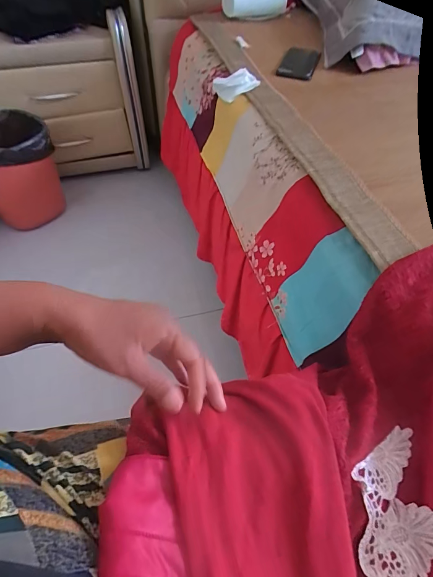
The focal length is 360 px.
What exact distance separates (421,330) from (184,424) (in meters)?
0.24

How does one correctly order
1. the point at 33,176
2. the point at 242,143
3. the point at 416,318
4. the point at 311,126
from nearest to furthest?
1. the point at 416,318
2. the point at 311,126
3. the point at 242,143
4. the point at 33,176

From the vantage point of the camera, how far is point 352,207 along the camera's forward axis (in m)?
0.47

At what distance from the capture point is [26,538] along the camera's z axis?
21.5cm

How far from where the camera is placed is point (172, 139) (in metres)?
1.20

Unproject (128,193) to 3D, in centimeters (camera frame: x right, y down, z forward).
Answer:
(-38.7, -42.2, 158.2)

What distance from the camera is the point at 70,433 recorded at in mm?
335

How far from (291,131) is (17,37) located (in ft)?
4.62

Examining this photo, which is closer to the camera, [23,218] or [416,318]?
[416,318]

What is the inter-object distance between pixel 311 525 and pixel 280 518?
0.073ft

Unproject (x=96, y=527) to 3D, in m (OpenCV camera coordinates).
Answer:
(-0.090, 0.180, 0.270)

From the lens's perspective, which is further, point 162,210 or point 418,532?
point 162,210

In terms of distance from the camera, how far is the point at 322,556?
248 mm

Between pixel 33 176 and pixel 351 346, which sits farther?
pixel 33 176

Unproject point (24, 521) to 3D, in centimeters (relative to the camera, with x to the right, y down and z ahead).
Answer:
(-12.2, 14.8, 22.8)

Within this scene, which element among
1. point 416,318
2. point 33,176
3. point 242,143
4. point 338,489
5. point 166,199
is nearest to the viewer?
point 338,489

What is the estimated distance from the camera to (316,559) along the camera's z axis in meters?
0.25

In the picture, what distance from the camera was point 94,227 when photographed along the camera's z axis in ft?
5.58

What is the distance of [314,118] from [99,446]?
59.5cm

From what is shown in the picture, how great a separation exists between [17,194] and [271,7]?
2.922 feet

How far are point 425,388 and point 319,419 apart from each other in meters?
0.11

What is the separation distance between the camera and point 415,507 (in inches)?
12.06

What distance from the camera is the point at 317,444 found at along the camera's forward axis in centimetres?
29.2
